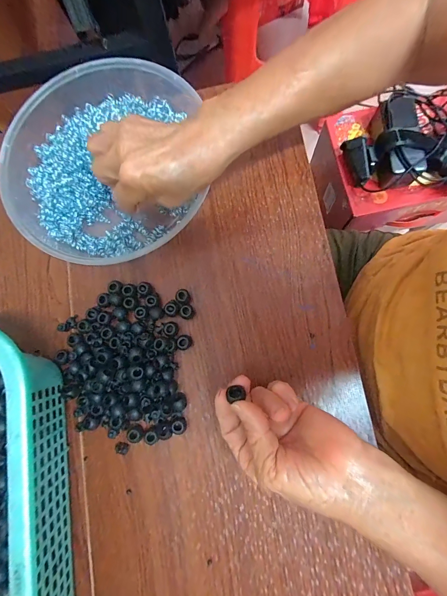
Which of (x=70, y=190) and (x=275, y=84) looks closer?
(x=275, y=84)

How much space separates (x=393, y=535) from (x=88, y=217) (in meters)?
0.380

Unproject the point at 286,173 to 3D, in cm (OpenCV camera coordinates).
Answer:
(7.0, -13.9, 31.5)

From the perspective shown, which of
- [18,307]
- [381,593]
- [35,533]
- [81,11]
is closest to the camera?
[35,533]

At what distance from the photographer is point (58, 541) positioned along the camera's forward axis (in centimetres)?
24.1

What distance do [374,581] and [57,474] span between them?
292 millimetres

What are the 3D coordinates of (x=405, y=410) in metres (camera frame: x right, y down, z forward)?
(0.167, 0.103, 0.259)

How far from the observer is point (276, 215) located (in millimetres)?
311

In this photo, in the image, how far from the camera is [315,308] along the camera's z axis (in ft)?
0.942

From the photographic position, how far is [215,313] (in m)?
0.295

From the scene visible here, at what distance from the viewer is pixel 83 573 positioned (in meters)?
0.261

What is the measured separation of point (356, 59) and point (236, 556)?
432 mm

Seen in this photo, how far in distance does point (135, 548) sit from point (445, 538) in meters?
0.250

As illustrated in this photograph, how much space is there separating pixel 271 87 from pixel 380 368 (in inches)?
10.75

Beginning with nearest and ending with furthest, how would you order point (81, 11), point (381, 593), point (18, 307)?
point (381, 593) < point (18, 307) < point (81, 11)

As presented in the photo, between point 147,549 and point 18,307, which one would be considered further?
point 18,307

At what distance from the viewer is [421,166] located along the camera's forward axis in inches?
17.18

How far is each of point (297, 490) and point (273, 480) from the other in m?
0.016

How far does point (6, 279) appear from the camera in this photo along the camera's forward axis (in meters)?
0.321

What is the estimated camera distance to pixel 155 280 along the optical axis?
0.308 m

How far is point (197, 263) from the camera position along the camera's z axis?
30.6 cm

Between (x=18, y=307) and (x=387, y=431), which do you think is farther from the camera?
(x=18, y=307)

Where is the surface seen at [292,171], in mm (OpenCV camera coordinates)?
(77, -141, 315)
